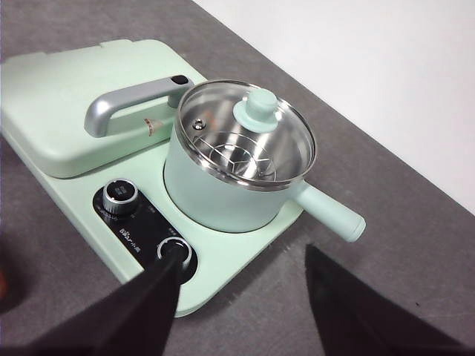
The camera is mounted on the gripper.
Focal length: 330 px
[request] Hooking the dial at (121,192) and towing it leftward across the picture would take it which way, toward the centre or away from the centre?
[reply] away from the centre
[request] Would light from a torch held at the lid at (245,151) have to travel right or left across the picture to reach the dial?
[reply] left
